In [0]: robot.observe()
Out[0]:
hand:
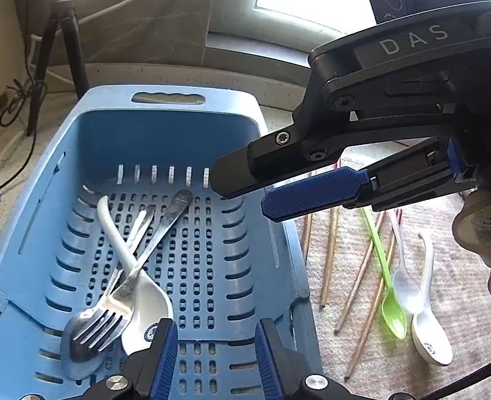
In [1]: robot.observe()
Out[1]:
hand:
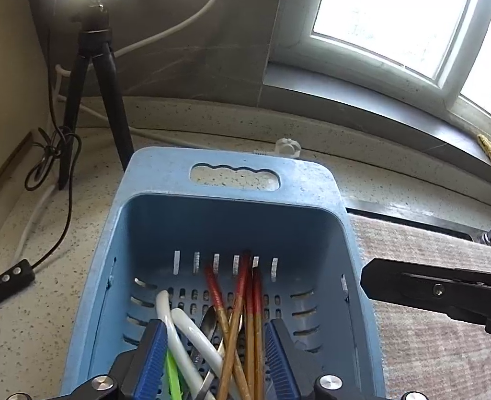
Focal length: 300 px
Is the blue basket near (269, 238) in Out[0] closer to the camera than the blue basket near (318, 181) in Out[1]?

yes

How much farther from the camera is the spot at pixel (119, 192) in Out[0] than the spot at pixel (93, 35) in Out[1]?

6.3 centimetres

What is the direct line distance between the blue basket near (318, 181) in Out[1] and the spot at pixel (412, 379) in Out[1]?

19.5 centimetres

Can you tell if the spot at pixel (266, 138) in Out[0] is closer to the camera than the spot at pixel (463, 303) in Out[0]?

yes

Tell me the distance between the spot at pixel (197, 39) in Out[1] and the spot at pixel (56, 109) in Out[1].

21.1 centimetres

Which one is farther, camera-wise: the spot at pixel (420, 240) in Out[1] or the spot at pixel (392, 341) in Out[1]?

the spot at pixel (420, 240) in Out[1]

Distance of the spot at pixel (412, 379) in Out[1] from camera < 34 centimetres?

yes

